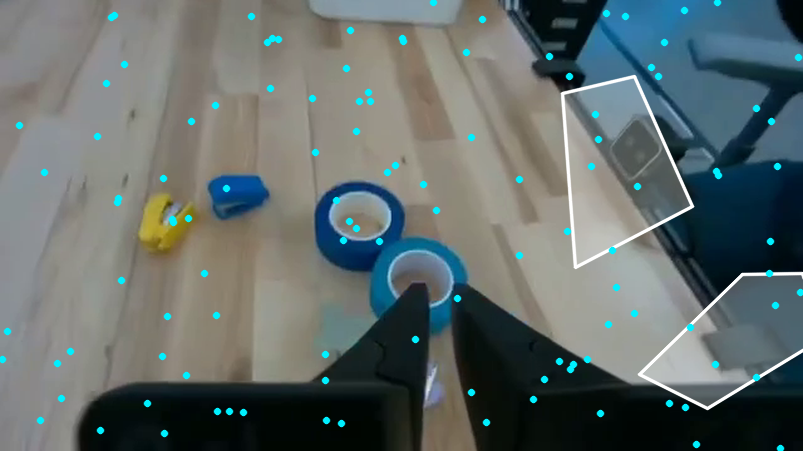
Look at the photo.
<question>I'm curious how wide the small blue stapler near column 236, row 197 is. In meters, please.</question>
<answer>roughly 0.04m</answer>
